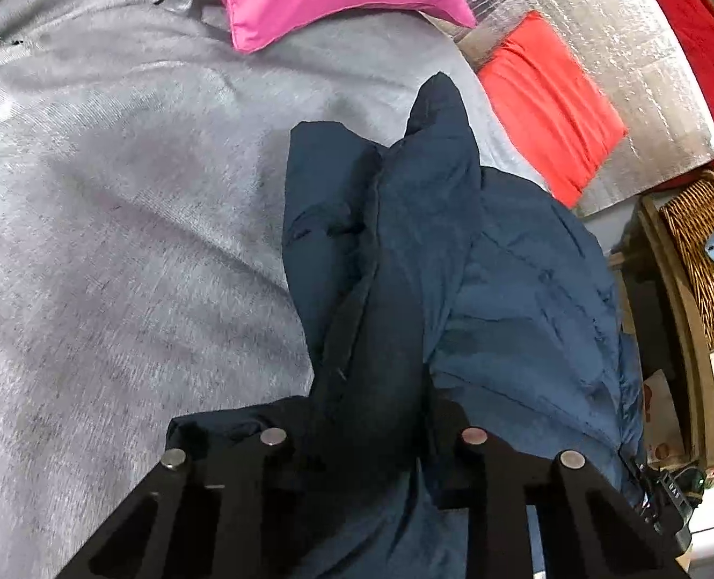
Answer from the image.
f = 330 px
Query: Tell me the distance between the navy garment at pixel x=423, y=245 and point x=218, y=394. Answer in meters. Number only.
Result: 0.116
Query: If I'm looking through this camera, how far away is the navy garment at pixel x=423, y=245 in meters? Number only.
Result: 0.150
Query: which of point x=330, y=404 and point x=112, y=134 does the camera see from farther away
Result: point x=112, y=134
Query: Give me the range from the camera to point x=410, y=88. Answer in meters. Number only.
Result: 0.324
Query: Which is the far one, point x=218, y=394 or point x=447, y=370?
Result: point x=447, y=370
